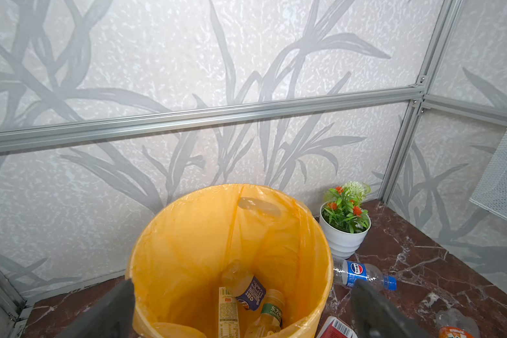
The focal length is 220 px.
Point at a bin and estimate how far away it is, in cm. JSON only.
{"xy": [229, 222], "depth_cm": 44.3}
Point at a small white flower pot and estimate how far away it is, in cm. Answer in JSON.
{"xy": [344, 243], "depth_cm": 57.4}
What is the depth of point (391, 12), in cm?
55.8
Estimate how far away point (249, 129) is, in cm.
57.5
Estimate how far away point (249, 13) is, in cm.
45.5
